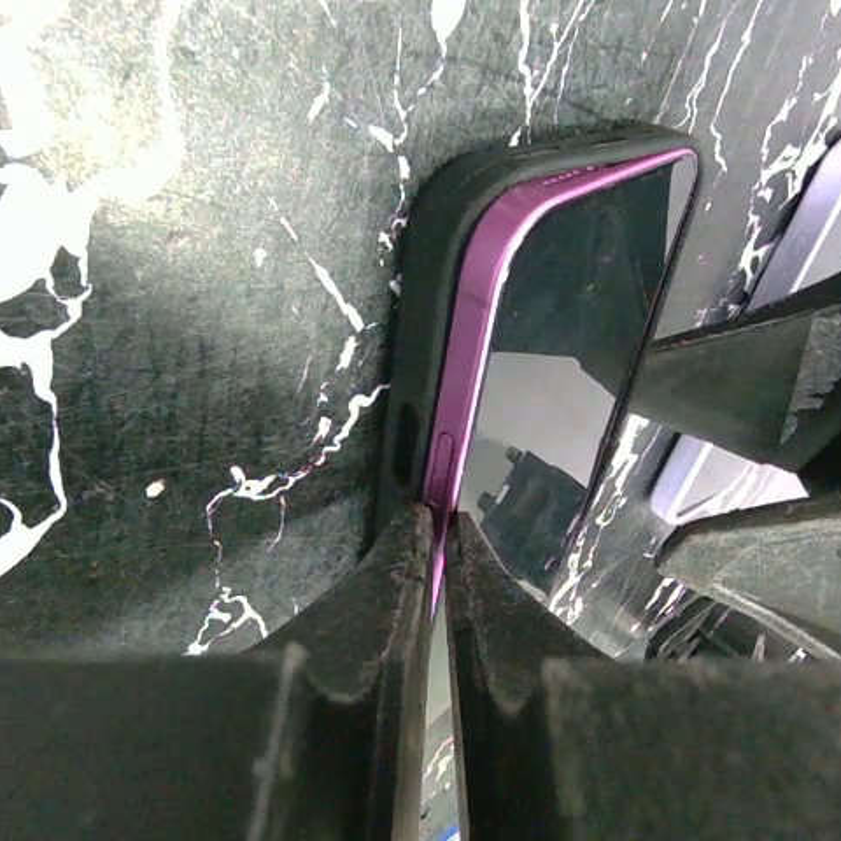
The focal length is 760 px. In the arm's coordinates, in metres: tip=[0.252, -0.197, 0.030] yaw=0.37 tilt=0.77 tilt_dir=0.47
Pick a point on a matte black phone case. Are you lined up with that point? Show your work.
Matte black phone case: at (484, 174)
Going straight down, the gripper lands at: (389, 479)
Error right in the image ≈ 0.018 m
Error up in the image ≈ 0.063 m
Image right, in the arm's axes = (cos(yaw), sin(yaw)) = (cos(0.37), sin(0.37)) = (0.932, 0.362)
Image up, in the arm's axes = (-sin(yaw), cos(yaw)) = (-0.362, 0.932)
Move = error right * image right + error up * image up = 0.018 * (0.932, 0.362) + 0.063 * (-0.362, 0.932) = (-0.006, 0.065) m
New position = tip + move = (0.252, -0.197) + (-0.006, 0.065) = (0.246, -0.132) m
Distance to move = sqrt((-0.006)^2 + 0.065^2) = 0.065 m
Lined up (within 0.02 m)? 0.065 >= 0.02, so no
